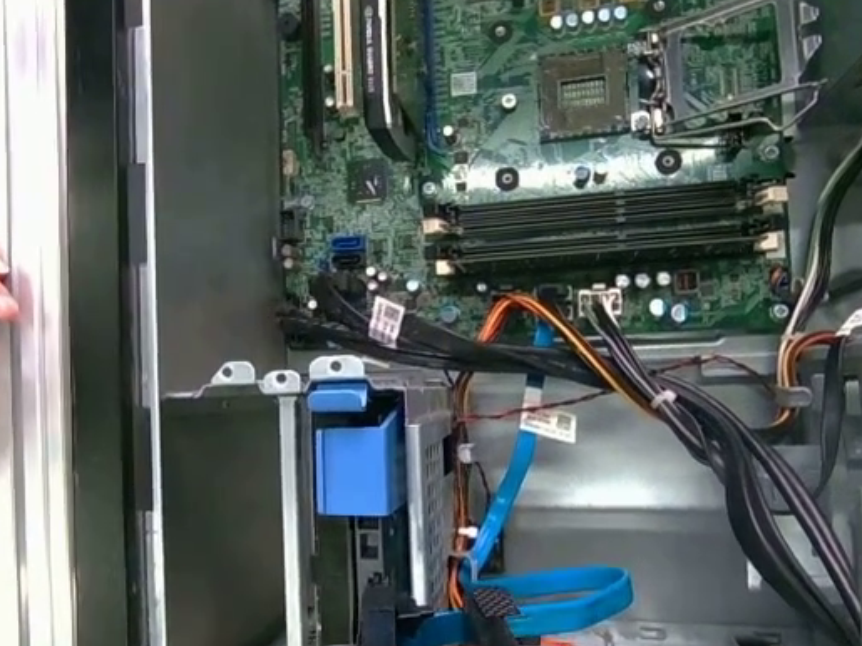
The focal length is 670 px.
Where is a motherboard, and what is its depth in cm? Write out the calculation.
Pixel: (558, 126)
Opposite edges: (282, 143), (787, 143)
Apparent size = 787 − 282 = 505 px
True size ≈ 24.8 cm
Distance = focal length × true size ÷ apparent size = 670 × 24.8 ÷ 505 = 32.9 cm
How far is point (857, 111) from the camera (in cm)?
28.9
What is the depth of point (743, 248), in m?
0.291
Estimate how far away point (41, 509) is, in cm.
41.7
